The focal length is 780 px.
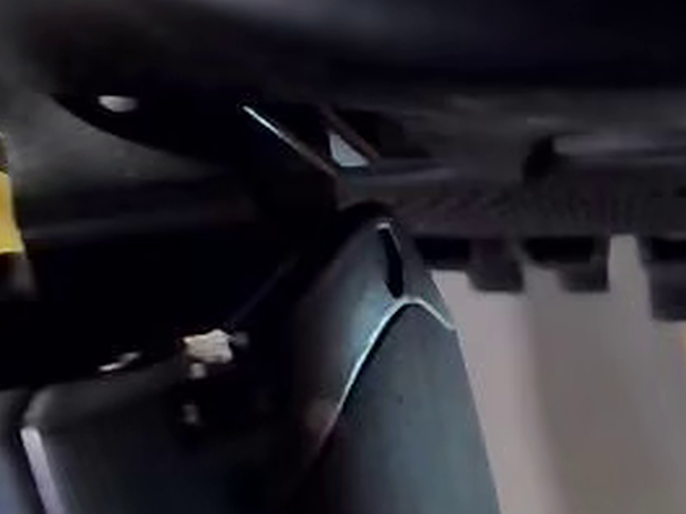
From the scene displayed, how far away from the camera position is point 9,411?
2.26 inches

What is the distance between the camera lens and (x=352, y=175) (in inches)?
3.04

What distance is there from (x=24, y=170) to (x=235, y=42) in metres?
0.025

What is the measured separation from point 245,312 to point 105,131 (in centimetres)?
2.0

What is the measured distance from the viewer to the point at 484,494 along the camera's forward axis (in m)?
0.093

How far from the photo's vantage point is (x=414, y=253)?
0.086m

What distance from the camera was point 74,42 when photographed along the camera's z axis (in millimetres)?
63

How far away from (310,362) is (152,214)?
0.018 m

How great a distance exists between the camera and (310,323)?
6.3 cm

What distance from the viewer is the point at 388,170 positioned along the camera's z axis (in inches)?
3.01

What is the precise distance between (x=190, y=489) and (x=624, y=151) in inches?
1.79

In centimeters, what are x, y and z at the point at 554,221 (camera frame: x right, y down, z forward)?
(2.3, -0.4, 8.6)

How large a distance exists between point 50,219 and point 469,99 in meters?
0.036

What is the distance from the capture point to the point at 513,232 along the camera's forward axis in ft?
0.287

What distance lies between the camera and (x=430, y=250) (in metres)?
0.099

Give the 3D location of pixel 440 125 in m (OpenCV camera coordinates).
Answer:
(0.008, -0.010, 0.064)

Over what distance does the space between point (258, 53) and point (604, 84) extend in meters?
0.023

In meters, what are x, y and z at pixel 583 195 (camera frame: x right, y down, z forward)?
(0.024, -0.007, 0.079)
